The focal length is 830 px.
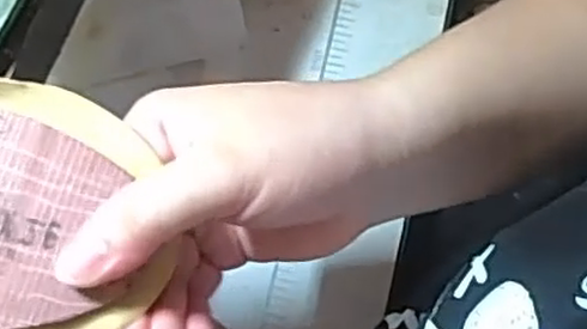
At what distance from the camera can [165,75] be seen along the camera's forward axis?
473mm

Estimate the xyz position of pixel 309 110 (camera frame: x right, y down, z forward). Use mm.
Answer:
(5, -18, 280)

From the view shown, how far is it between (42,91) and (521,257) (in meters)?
0.173

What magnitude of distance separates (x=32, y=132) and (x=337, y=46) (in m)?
0.256

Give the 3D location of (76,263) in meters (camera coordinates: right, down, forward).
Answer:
(-0.069, 0.031, 0.257)

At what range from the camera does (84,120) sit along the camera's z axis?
0.276 meters

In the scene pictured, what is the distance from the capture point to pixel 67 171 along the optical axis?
0.268 m

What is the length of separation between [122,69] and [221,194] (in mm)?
224

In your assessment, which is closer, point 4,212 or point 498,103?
point 4,212

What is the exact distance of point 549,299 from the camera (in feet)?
0.859

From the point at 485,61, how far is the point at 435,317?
0.099 metres

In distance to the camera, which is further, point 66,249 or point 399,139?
point 399,139

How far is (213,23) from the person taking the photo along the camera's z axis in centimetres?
48.1

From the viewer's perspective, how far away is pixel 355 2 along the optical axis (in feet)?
1.642

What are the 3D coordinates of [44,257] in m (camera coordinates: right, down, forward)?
(-0.079, 0.030, 0.260)

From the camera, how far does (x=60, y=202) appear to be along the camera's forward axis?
0.265 metres

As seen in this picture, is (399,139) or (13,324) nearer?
(13,324)

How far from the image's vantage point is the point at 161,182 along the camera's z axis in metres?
0.263

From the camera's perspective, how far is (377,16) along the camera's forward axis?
1.638 ft

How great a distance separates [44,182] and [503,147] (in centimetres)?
16.7

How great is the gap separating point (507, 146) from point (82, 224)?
15.9cm
